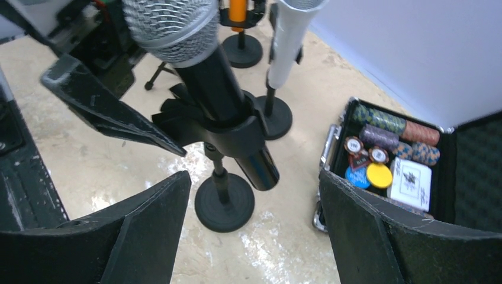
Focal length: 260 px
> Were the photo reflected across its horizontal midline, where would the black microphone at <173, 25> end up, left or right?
left
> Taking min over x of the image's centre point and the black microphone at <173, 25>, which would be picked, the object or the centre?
the object
